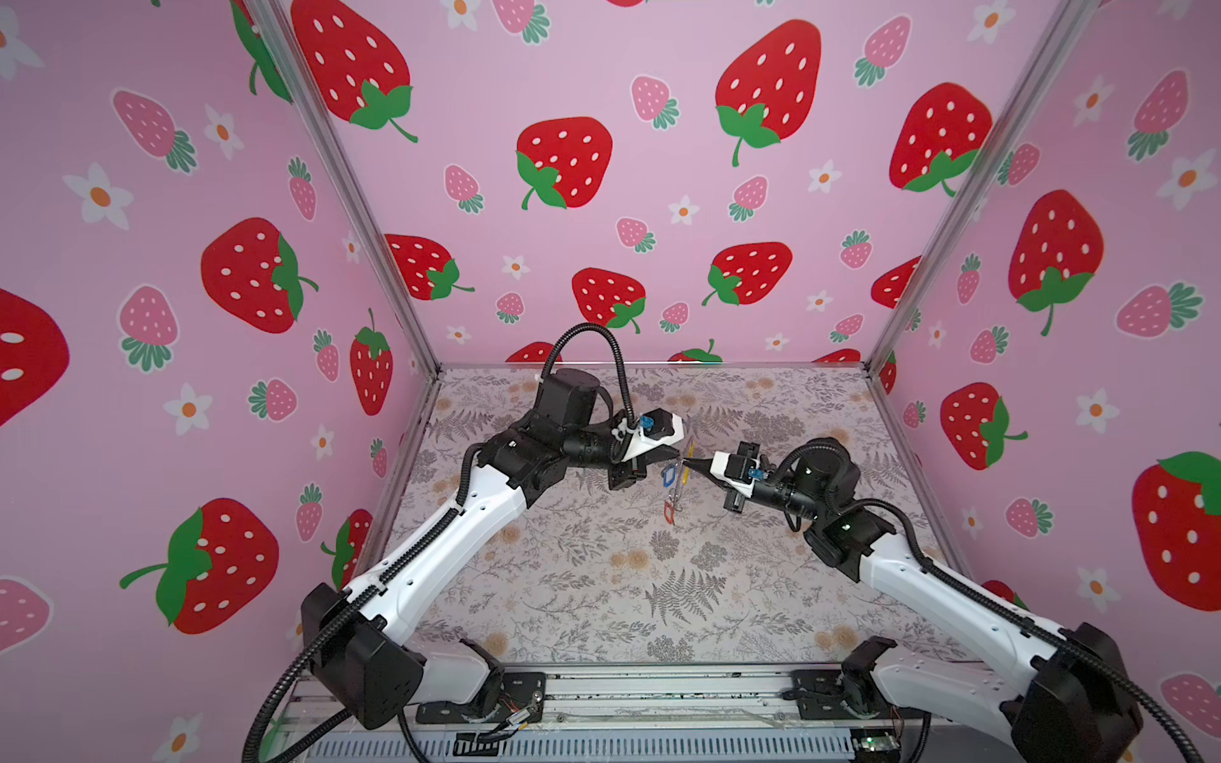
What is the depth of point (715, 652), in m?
0.80
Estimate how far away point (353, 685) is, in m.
0.41
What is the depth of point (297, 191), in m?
0.78
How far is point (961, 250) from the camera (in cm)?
96.0
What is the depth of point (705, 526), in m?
0.95
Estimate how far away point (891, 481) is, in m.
1.02
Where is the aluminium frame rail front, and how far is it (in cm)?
(772, 713), 75.1 cm
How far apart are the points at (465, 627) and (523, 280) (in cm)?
73.6
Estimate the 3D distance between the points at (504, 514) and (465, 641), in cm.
29.9
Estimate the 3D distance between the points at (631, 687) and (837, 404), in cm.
80.2
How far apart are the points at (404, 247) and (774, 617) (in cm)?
107.2
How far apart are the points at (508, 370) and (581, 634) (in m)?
0.70
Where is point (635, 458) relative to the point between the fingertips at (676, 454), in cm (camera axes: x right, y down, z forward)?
-6.1, -0.3, -7.5
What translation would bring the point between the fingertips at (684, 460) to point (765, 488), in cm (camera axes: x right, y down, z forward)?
10.4, 3.1, -6.1
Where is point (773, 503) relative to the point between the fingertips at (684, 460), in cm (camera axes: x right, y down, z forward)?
11.7, 5.4, -5.6
